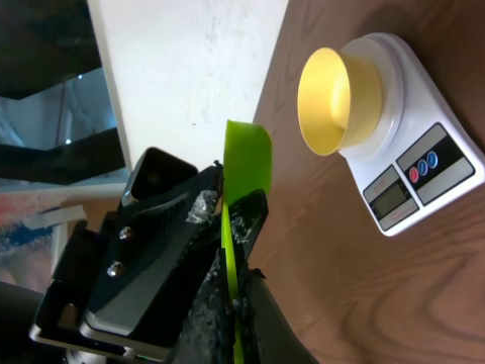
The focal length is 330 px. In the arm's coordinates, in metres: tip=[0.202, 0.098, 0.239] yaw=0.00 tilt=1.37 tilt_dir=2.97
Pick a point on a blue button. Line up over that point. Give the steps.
Blue button: pixel (431, 157)
Spot straight below the gripper: right of the image
Error right in the image ≈ -0.177 m
Error up in the image ≈ 0.003 m
Image right, in the arm's axes = (cos(yaw), sin(yaw)) = (cos(0.00), sin(0.00)) = (1.000, 0.000)
Image up, in the arm's axes = (-sin(yaw), cos(yaw)) = (0.000, 1.000)
Move = error right · image right + error up · image up = -0.177 · (1.000, 0.000) + 0.003 · (0.000, 1.000) = (-0.177, 0.003) m
Goal = tip + move = (0.202, 0.098) + (-0.177, 0.003) = (0.025, 0.101) m
Distance to move = √((-0.177)² + 0.003²) = 0.177 m
Already lined up (within 0.02 m)? 0.177 ≥ 0.02, so no
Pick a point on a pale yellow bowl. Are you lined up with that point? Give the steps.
Pale yellow bowl: pixel (330, 101)
Spot straight below the gripper: right of the image
Error right in the image ≈ -0.309 m
Error up in the image ≈ 0.050 m
Image right, in the arm's axes = (cos(yaw), sin(yaw)) = (cos(0.00), sin(0.00)) = (1.000, 0.000)
Image up, in the arm's axes = (-sin(yaw), cos(yaw)) = (0.000, 1.000)
Move = error right · image right + error up · image up = -0.309 · (1.000, 0.000) + 0.050 · (0.000, 1.000) = (-0.309, 0.050) m
Goal = tip + move = (0.202, 0.098) + (-0.309, 0.050) = (-0.107, 0.148) m
Distance to move = √((-0.309)² + 0.050²) = 0.313 m
Lined up (within 0.02 m)? 0.313 ≥ 0.02, so no
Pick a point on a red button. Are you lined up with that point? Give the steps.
Red button: pixel (413, 172)
Spot straight below the gripper: right of the image
Error right in the image ≈ -0.197 m
Error up in the image ≈ -0.017 m
Image right, in the arm's axes = (cos(yaw), sin(yaw)) = (cos(0.00), sin(0.00)) = (1.000, 0.000)
Image up, in the arm's axes = (-sin(yaw), cos(yaw)) = (0.000, 1.000)
Move = error right · image right + error up · image up = -0.197 · (1.000, 0.000) + (-0.017) · (0.000, 1.000) = (-0.197, -0.017) m
Goal = tip + move = (0.202, 0.098) + (-0.197, -0.017) = (0.005, 0.081) m
Distance to move = √((-0.197)² + (-0.017)²) = 0.198 m
Lined up (within 0.02 m)? 0.198 ≥ 0.02, so no
